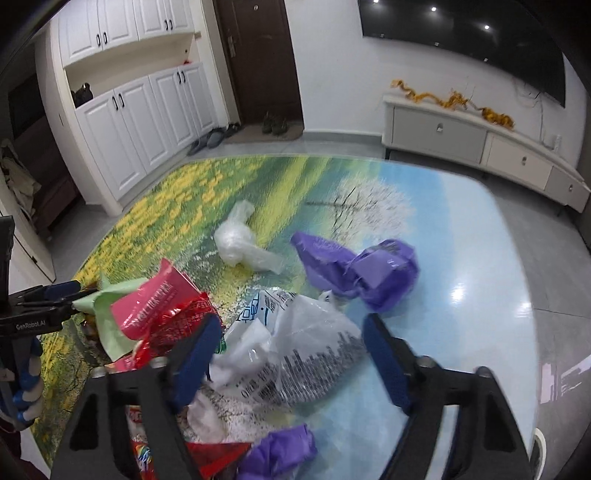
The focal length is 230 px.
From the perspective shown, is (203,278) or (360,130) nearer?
(203,278)

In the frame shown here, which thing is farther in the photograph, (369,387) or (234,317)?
(234,317)

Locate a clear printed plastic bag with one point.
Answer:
(296, 351)

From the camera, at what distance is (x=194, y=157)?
1839 millimetres

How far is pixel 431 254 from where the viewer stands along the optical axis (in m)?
0.18

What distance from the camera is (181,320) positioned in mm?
134

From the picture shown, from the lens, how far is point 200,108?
72.47 inches

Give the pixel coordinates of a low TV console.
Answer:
(480, 137)

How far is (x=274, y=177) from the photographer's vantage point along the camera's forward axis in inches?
12.23

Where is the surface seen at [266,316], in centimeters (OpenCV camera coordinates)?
(-1.5, 3.5, 13.2)

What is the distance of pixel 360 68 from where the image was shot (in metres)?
1.05

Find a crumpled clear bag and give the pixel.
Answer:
[240, 240]

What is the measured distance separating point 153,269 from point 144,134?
6.108 ft

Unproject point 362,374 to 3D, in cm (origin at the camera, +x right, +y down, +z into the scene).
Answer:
(4.5, 7.6, 12.7)

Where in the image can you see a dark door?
(259, 59)

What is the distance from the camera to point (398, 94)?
105.1 centimetres

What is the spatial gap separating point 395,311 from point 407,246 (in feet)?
0.16

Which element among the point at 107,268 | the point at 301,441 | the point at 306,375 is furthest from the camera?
the point at 107,268

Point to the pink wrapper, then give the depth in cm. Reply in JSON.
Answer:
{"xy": [155, 307], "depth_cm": 15.0}

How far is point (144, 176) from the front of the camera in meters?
1.51

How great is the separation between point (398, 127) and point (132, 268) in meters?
1.35

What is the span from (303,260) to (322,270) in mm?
17
